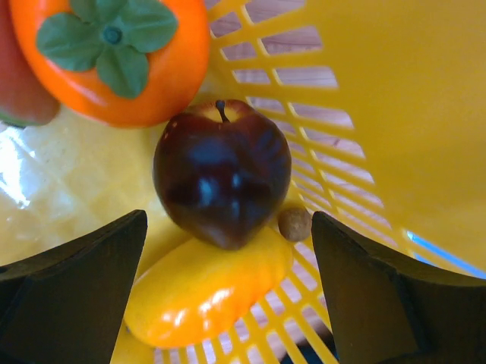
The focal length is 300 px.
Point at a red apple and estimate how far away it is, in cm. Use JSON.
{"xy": [222, 166], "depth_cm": 13.7}
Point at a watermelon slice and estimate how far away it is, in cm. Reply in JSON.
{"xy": [27, 105], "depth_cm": 14.1}
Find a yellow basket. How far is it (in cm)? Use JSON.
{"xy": [372, 86], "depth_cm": 9.2}
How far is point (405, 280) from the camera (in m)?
0.07
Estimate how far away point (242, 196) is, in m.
0.14
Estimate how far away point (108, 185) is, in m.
0.19
